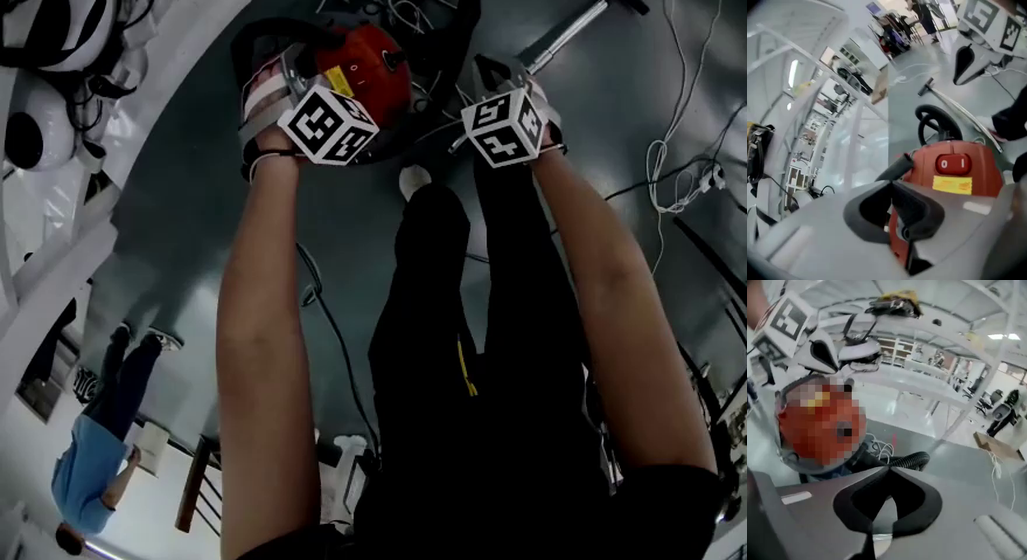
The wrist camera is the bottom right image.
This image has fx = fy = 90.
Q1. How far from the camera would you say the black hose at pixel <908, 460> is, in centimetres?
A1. Depth: 21.8 cm.

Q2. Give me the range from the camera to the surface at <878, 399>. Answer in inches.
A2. Depth: 49.2 in.

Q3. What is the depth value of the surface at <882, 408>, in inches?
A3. The depth is 43.4 in.

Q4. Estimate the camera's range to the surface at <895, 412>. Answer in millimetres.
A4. Roughly 1078 mm from the viewpoint.

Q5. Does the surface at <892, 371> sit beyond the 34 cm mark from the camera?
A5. Yes

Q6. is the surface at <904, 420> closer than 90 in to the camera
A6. Yes

